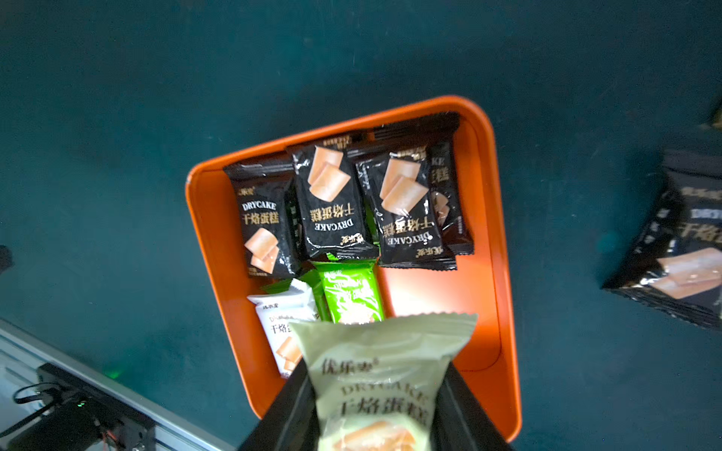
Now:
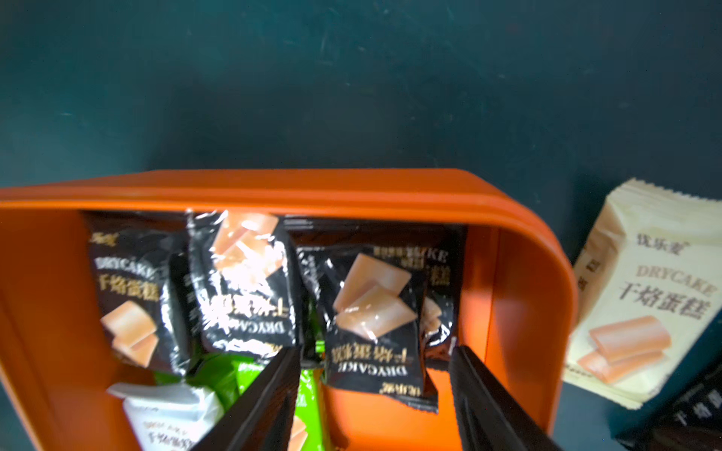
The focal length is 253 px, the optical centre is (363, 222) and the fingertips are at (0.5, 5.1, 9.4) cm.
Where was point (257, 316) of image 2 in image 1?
[336, 218]
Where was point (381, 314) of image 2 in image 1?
[408, 195]
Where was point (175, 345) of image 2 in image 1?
[288, 253]
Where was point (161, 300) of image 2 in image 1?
[280, 222]
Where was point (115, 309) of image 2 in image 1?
[253, 236]
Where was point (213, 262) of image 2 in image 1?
[309, 189]
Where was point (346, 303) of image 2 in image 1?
[386, 192]
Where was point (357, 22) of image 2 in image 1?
[371, 43]
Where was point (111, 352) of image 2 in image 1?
[250, 269]
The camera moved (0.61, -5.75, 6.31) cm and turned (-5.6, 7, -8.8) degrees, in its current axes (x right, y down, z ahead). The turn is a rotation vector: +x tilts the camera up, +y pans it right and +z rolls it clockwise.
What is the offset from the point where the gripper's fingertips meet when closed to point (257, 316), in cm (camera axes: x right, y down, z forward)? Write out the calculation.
Same point in image 1: (336, 218)
Lens distortion: small
With the camera's turn undone = (336, 218) rotated by (5.6, -7, 8.8) degrees = (307, 186)
Disparity in y = 186 - 316 = -130 px
Pixels from centre = 186 - 222 = -36 px
Depth = (focal length * move down - pixels from centre * move ahead) / disparity = (253 * (-5.75) - (-36) * 6.31) / (-130) = (-1454.75 - (-227.16)) / (-130) = -1227.59 / (-130) = 9.4 cm
Right of the camera ~ -3.9 cm
Down from the camera ~ 3.3 cm
Offset = (right, down, depth) - fingertips = (-3.9, 3.3, 9.4) - (0.5, 5.1, 9.4) = (-4.4, -1.8, 0.0) cm
Would the fingertips close on that exact spot? maybe
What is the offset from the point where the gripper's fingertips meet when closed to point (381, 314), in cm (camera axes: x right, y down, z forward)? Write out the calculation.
Same point in image 1: (408, 195)
Lens distortion: small
With the camera's turn undone = (408, 195) rotated by (5.6, -7, 8.8) degrees = (383, 175)
Disparity in y = 175 - 314 = -139 px
Pixels from centre = 175 - 222 = -47 px
Depth = (focal length * move down - pixels from centre * move ahead) / disparity = (253 * (-5.75) - (-47) * 6.31) / (-139) = (-1454.75 - (-296.57)) / (-139) = -1158.18 / (-139) = 8.3 cm
Right of the camera ~ 0.6 cm
Down from the camera ~ 2.8 cm
Offset = (right, down, depth) - fingertips = (0.6, 2.8, 8.3) - (0.5, 5.1, 9.4) = (0.1, -2.3, -1.1) cm
Would the fingertips close on that exact spot? no
